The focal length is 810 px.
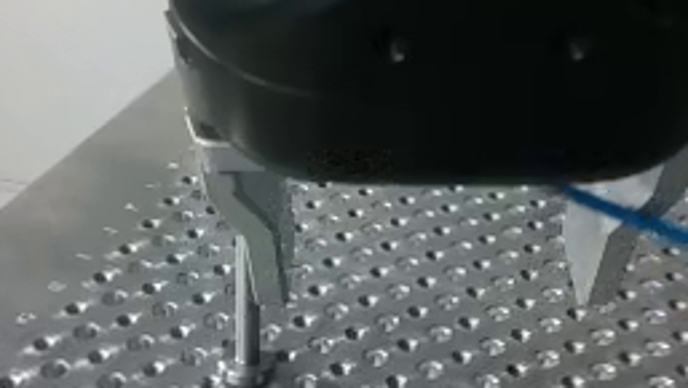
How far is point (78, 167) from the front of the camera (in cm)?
38.8

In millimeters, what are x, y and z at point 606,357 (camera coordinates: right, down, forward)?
(97, 61, 297)

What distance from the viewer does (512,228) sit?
0.37 metres

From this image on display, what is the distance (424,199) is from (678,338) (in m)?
0.13

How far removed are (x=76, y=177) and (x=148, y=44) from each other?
3.339 ft

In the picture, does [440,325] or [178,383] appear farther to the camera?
[440,325]

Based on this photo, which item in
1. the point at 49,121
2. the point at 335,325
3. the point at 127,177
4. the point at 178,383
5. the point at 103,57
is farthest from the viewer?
the point at 49,121

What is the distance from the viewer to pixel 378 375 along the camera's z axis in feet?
0.92

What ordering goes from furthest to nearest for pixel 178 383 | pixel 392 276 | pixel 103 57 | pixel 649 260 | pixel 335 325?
pixel 103 57 > pixel 649 260 > pixel 392 276 > pixel 335 325 > pixel 178 383

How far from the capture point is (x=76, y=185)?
0.37 m

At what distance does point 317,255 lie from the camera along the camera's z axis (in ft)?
1.11

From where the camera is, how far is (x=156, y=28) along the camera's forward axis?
132.9cm

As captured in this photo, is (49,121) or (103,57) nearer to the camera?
(103,57)

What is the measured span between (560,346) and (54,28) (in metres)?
1.27

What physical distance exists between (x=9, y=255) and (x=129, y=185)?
2.63 inches

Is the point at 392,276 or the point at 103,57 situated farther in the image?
the point at 103,57

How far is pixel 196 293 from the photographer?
0.31m

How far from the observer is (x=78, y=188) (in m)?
0.37

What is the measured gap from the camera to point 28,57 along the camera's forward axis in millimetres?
1432

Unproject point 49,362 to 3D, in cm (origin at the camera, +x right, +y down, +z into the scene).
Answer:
(-9.9, 5.7, 27.6)

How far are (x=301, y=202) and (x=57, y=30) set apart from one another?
1142 mm

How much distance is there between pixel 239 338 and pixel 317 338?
0.124 feet

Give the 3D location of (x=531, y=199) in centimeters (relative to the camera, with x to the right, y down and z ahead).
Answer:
(9.0, 0.3, 39.0)
